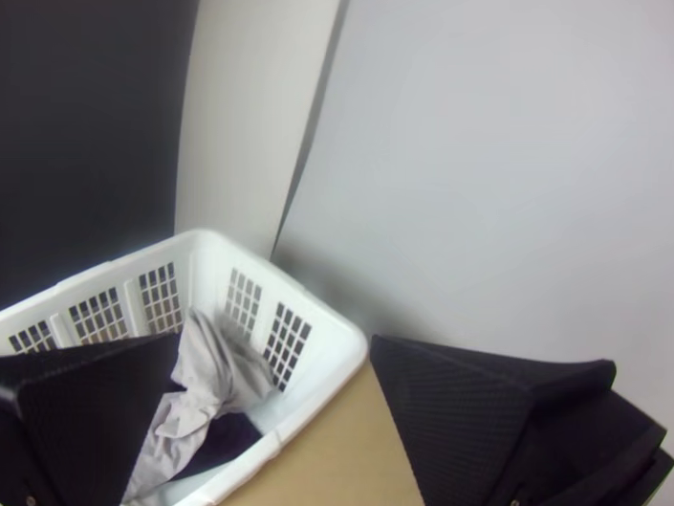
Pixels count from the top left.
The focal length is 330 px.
- depth reading for the spot at pixel x=56, y=249 (centimeters): 81.5
- viewer distance to the spot at pixel x=348, y=209 (centimeters): 76.8
- the spot at pixel x=500, y=242/the spot at pixel x=176, y=115 closer to camera: spot at pixel x=500, y=242
- the spot at pixel x=134, y=452 vs the spot at pixel x=129, y=287 nearer: spot at pixel x=134, y=452
- depth reading for the spot at pixel x=425, y=176 (centimeters): 63.6
